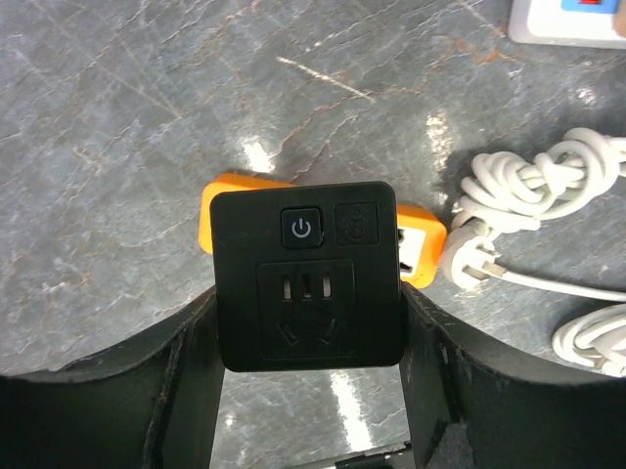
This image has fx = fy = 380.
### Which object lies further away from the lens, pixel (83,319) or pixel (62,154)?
pixel (83,319)

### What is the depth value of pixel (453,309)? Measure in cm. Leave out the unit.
30.1

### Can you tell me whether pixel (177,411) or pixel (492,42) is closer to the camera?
pixel (177,411)

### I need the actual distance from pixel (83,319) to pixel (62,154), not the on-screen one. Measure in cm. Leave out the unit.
12.9

